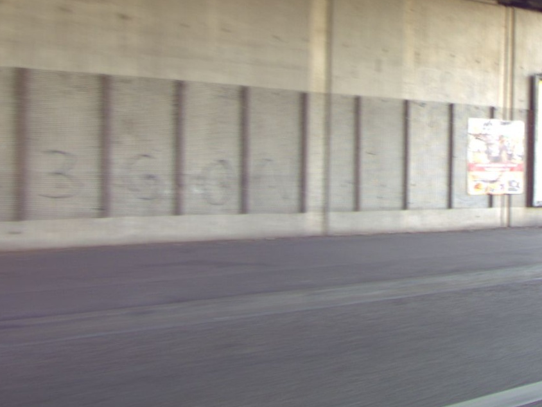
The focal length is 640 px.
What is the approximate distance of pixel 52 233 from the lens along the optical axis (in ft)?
31.5

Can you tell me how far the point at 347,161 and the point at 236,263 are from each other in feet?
12.0

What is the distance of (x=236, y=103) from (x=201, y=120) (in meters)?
0.64

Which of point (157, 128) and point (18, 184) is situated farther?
point (157, 128)

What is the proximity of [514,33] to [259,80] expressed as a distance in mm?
5788

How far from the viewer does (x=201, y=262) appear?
8.59 metres

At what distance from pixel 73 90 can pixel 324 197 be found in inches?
170

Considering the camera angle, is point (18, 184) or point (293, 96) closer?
point (18, 184)

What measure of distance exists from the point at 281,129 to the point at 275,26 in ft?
5.42

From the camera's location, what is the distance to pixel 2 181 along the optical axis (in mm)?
9336

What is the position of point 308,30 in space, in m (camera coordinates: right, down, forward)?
(0.66, -2.85, 10.84)

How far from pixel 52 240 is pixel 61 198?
1.86ft

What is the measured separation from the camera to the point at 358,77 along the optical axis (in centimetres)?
1124

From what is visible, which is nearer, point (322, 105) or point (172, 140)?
point (172, 140)

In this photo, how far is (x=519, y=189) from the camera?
1282cm

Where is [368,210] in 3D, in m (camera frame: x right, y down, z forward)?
(1.77, 0.12, 11.46)

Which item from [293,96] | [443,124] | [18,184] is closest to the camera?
[18,184]

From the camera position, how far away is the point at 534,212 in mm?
12980

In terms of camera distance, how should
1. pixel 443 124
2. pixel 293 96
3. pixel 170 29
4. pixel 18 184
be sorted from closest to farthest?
pixel 18 184 → pixel 170 29 → pixel 293 96 → pixel 443 124

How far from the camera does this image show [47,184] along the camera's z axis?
9.54m

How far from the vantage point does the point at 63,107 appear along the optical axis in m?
9.53

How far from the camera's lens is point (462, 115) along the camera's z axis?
12.1 metres

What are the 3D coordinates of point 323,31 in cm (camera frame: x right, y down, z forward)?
(92, -288, 1096)
